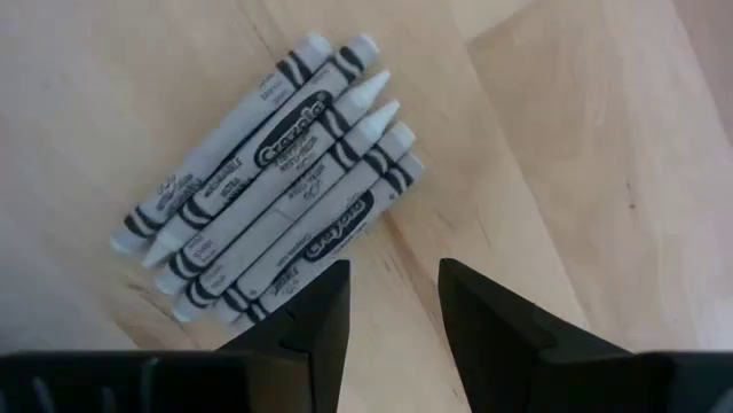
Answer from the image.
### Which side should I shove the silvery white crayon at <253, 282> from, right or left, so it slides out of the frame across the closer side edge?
right

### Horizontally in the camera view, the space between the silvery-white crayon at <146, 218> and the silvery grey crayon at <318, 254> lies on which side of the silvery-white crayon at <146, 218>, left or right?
right

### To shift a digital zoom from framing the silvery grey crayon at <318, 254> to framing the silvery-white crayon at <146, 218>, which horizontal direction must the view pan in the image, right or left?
left

